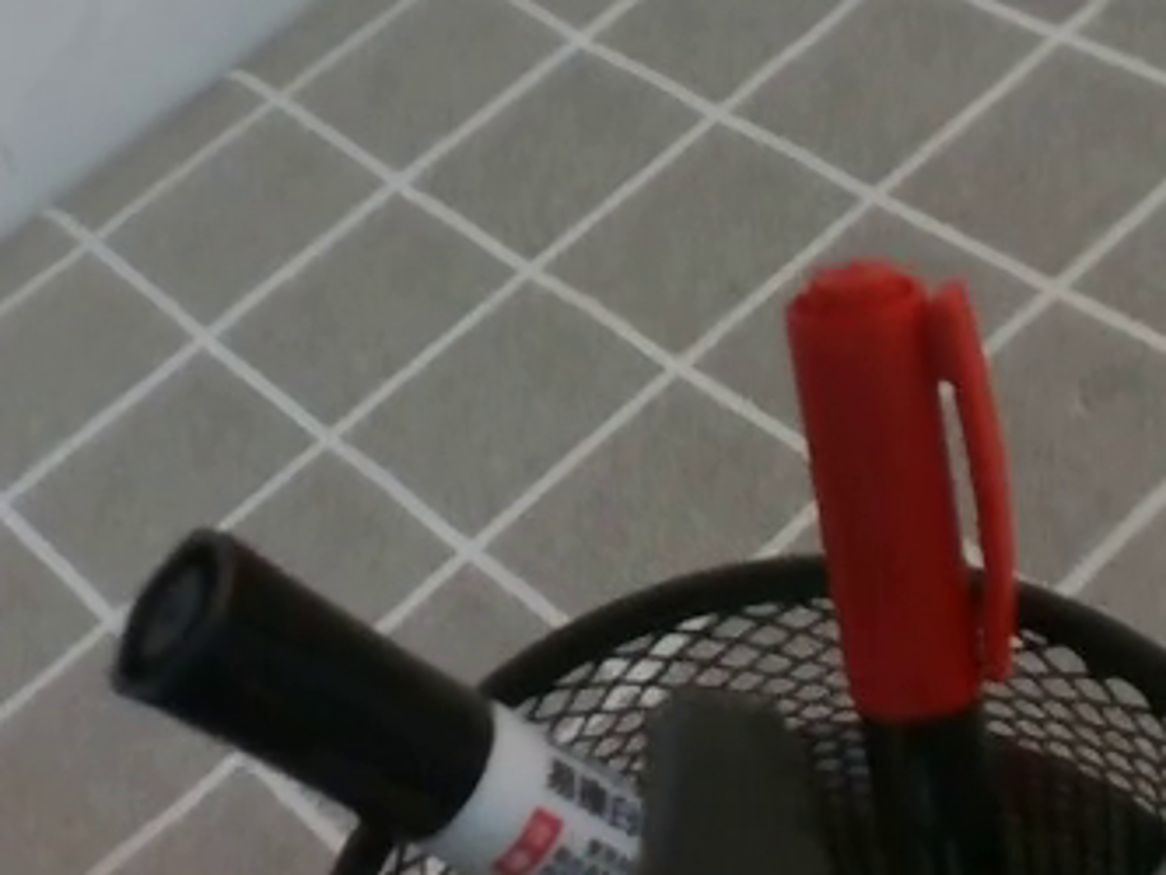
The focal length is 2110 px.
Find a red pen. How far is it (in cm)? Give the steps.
Location: (884, 344)
Edge pixels: (856, 700), (1007, 675)
Size in pixels = √((1007 - 856)² + (700 - 675)²) = 153 px
Real size ≈ 1.3 cm
Distance = focal length × real size / size in pixels = 2110 × 1.3 / 153 = 17.9 cm
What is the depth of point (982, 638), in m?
0.183
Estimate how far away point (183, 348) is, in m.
0.390
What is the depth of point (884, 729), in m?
0.187
